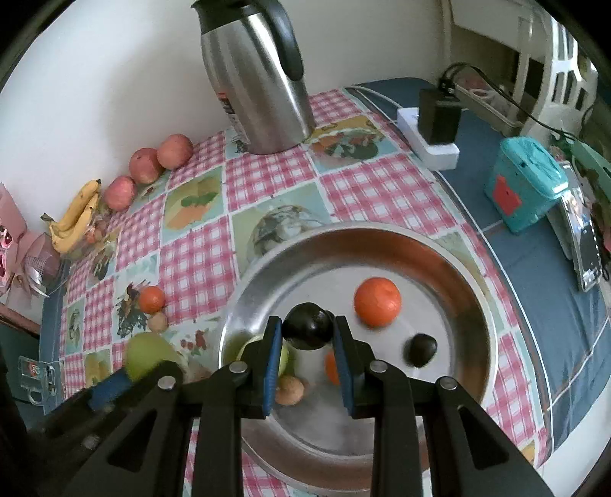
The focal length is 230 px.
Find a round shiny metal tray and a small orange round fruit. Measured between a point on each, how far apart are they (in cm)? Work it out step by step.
Round shiny metal tray: at (308, 444), depth ≈ 15.8 cm
Small orange round fruit: at (376, 297), depth ≈ 17.1 cm
Difference in the image plane ≈ 14.0 cm
Depth difference = 17.1 - 15.8 = 1.3 cm
Straight-line distance = √(difference in the image plane² + depth difference²) = √(14.0² + 1.3²) = 14.1 cm
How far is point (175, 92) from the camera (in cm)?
30.7
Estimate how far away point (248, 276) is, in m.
0.21
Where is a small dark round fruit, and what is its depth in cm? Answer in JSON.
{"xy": [419, 351], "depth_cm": 15.5}
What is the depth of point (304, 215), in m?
0.26
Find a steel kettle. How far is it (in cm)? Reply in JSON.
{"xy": [264, 94], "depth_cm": 24.1}
